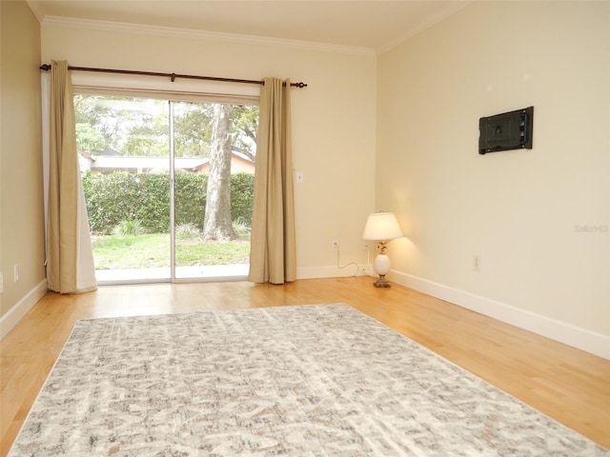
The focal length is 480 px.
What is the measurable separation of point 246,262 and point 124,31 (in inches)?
99.9

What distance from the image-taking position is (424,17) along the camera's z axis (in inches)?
167

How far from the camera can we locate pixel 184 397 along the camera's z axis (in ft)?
6.74

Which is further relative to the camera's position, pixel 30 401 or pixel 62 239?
pixel 62 239

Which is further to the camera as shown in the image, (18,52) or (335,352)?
(18,52)

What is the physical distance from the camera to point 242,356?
260 cm

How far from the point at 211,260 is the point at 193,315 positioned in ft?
5.11

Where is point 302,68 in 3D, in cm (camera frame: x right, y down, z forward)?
(-3, -170, 505)

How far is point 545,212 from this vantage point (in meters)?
3.05

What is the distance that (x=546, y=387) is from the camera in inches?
87.4

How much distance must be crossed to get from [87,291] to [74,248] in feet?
1.36

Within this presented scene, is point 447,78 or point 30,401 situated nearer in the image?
point 30,401

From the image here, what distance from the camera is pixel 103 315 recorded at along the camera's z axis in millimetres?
3525

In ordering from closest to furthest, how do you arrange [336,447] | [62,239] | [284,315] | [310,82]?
[336,447], [284,315], [62,239], [310,82]

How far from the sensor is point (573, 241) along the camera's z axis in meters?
2.86

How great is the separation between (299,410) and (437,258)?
2.64m

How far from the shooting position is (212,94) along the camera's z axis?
4.75 metres

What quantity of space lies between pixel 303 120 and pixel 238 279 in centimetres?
182

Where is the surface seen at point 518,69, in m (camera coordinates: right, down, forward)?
(1.46, -1.09, 3.25)

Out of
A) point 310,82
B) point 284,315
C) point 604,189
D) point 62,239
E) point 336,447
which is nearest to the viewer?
point 336,447

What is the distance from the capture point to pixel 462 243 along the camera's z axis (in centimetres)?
388

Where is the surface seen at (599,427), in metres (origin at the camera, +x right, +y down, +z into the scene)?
(1.12, 0.76, 1.82)

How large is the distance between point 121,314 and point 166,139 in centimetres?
199
